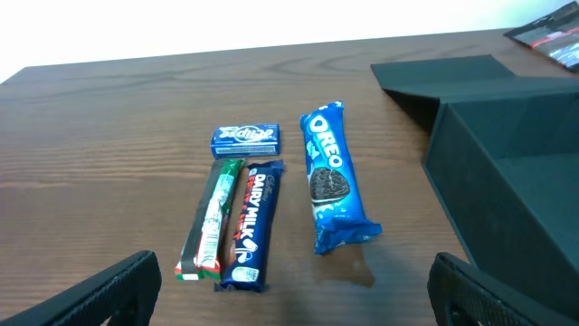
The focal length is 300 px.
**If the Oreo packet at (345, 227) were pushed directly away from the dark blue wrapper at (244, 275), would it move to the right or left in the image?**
right

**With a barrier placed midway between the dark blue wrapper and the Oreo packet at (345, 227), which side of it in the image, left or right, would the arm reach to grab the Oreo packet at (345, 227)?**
right

